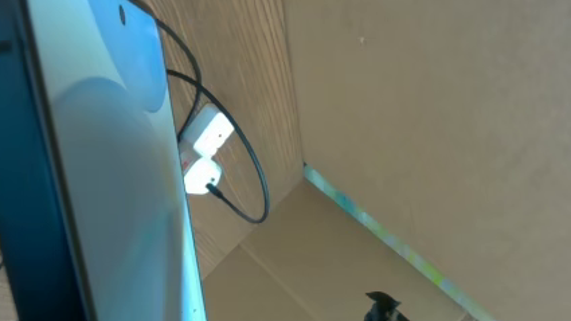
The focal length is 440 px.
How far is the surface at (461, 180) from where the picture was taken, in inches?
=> 22.2 in
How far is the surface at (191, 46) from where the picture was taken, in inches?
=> 18.0 in
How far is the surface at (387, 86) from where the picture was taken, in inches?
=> 20.5 in
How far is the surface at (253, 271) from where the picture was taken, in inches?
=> 37.1 in
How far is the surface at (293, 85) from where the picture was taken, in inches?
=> 27.2 in
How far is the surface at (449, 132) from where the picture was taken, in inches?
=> 19.9 in
